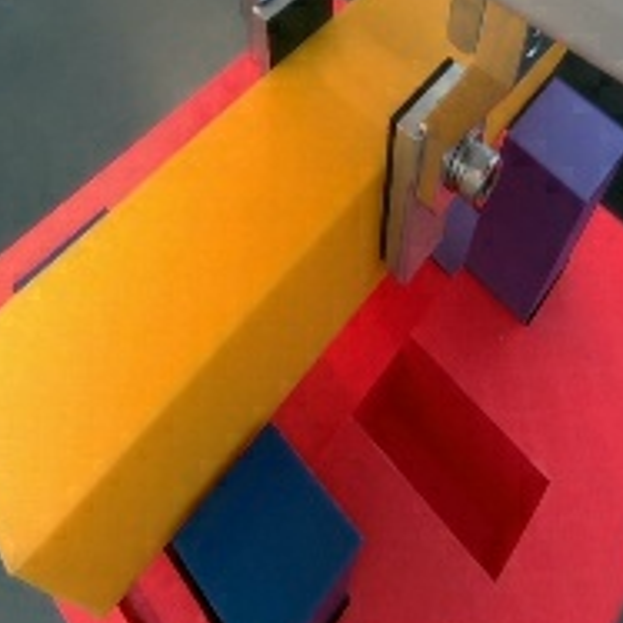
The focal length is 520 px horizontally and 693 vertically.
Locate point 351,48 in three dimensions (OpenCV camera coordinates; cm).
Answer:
(1.0, -5.1, 13.2)

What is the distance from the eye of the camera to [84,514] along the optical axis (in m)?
0.086

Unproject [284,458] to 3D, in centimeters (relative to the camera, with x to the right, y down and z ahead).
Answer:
(-0.6, 2.5, 12.1)

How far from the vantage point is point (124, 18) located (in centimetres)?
34.9

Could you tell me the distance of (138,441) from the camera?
3.48 inches

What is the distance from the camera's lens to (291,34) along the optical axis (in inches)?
5.15

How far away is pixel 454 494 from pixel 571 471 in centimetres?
5.5

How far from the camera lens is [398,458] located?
0.739 ft

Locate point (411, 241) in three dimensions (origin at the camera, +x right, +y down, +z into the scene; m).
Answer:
(0.024, -0.013, 0.124)

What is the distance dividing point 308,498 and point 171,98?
0.256 metres

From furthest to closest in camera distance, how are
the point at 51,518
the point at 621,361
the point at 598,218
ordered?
the point at 598,218, the point at 621,361, the point at 51,518

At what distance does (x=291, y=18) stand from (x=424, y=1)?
0.039 m

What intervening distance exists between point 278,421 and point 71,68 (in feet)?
0.802

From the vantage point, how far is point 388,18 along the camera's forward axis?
13.7 centimetres

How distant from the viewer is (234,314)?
0.097 metres

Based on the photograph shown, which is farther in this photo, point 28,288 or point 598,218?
point 598,218

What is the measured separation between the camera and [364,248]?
125 mm

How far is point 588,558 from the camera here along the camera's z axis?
165 millimetres

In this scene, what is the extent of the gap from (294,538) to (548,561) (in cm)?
9.7

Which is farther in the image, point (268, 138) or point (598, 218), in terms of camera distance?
point (598, 218)

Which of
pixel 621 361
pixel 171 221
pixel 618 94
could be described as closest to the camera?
pixel 171 221

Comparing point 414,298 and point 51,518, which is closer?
point 51,518

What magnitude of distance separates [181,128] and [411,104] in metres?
0.156
